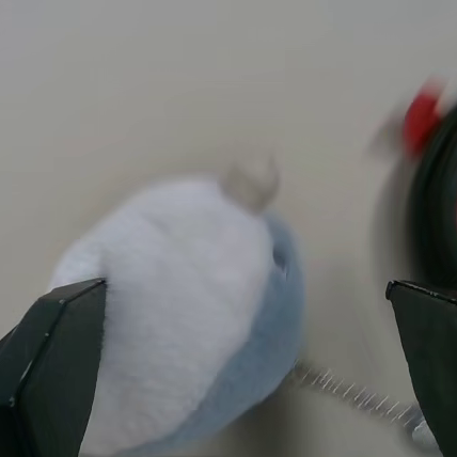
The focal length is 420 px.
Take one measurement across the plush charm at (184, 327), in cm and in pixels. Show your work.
Physical span ≈ 7.0 cm
Edge pixels: (155, 183), (206, 435)
Span in the image = √((206 − 155)² + (435 − 183)²) = 257 px
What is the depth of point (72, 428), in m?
0.076
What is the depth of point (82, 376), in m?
0.082
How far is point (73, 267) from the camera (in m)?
0.109
